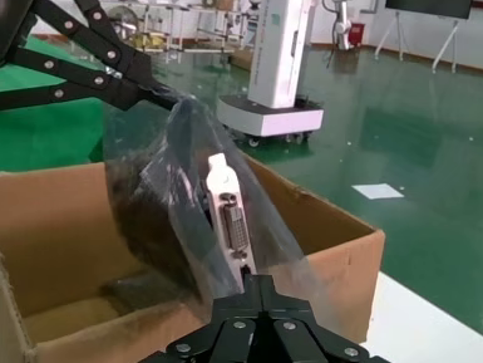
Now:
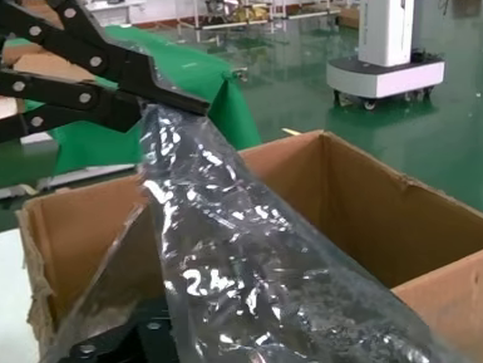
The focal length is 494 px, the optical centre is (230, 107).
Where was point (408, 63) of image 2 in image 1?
[292, 107]
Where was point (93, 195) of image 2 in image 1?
[28, 181]
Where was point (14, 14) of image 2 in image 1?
[52, 9]
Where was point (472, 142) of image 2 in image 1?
[340, 185]
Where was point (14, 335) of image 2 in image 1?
out of view
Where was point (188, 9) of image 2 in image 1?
hidden
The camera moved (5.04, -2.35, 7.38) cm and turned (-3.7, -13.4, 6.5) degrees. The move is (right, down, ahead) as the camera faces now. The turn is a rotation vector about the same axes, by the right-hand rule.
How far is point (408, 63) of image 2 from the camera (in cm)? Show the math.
Match in image 1: (292, 107)
Lens distortion: small
With the camera's turn undone = (292, 107) rotated by (3.7, 13.4, -6.5) degrees = (413, 60)
Shift in x = 413 - 408 = 5 px, too small to triangulate
Depth: about 315.6 cm
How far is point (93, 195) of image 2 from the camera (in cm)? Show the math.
Match in image 1: (28, 181)
Lens distortion: small
With the camera's turn undone = (28, 181) rotated by (3.7, 13.4, -6.5) degrees = (161, 160)
Shift in x = 161 - 93 = 68 px
Pixels from centre = 161 - 230 = -69 px
Depth = (focal length * move right - pixels from centre * move ahead) / shift = (494 * 5.04 - (-69) * 7.38) / 68 = (2489.76 - (-509.22)) / 68 = 2998.98 / 68 = 44.1 cm
